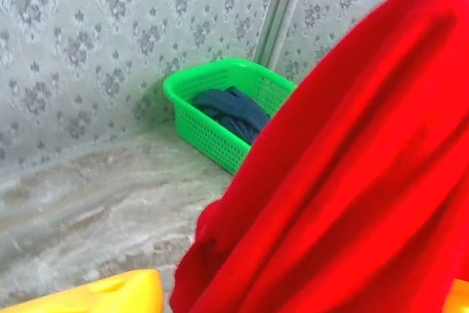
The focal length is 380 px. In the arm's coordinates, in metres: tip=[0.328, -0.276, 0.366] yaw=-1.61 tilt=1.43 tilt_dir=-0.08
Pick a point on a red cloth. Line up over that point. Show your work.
Red cloth: at (375, 195)
Going straight down, the gripper lands at: (279, 291)
Gap right in the picture ~ 0.007 m
Gap up in the picture ~ -0.004 m
Picture right, in the arm's axes = (cos(yaw), sin(yaw)) = (cos(-1.61), sin(-1.61)) = (-0.039, -0.999)
Picture up, in the arm's axes = (-sin(yaw), cos(yaw)) = (0.999, -0.039)
Move = gap right * picture right + gap up * picture up = 0.007 * (-0.039, -0.999) + (-0.004) * (0.999, -0.039) = (-0.004, -0.007) m
Target = tip + move = (0.328, -0.276) + (-0.004, -0.007) = (0.324, -0.283) m
Length of the move = sqrt((-0.004)**2 + (-0.007)**2) = 0.008 m
Lined up to begin with (within 0.02 m)? 0.008 < 0.02, so yes
